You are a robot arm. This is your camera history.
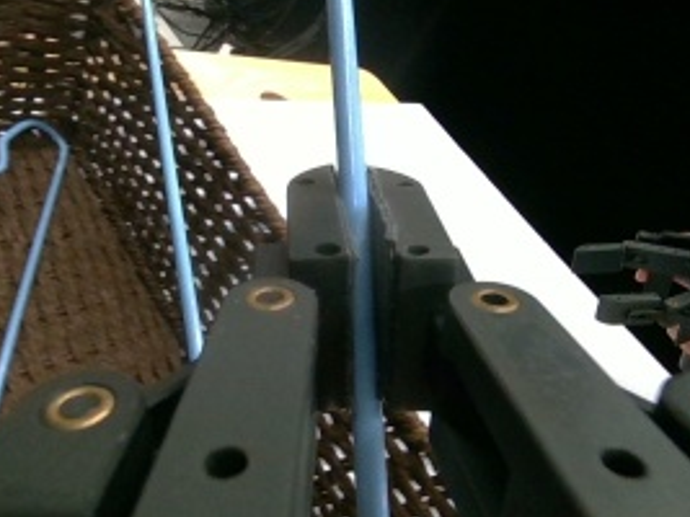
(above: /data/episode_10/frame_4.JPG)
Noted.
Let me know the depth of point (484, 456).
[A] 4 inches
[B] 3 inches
B
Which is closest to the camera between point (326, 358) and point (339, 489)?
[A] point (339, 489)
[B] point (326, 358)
B
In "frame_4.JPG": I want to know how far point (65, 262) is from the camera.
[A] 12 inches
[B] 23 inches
A
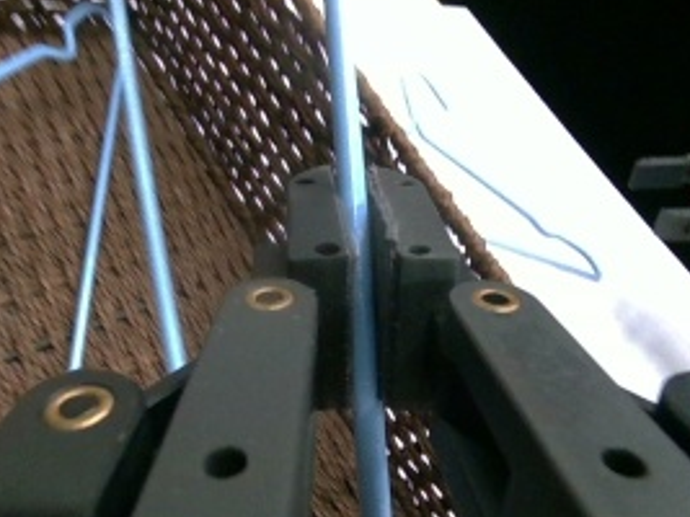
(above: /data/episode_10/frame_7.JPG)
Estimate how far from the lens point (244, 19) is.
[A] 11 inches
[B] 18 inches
A
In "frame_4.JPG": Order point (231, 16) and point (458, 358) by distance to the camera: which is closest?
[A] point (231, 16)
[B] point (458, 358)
B
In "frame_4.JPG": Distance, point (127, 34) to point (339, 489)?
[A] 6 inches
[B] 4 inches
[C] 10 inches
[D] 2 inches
C
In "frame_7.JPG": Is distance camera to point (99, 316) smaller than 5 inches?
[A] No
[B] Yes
A
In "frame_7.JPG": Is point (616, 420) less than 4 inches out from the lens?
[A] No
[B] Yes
B
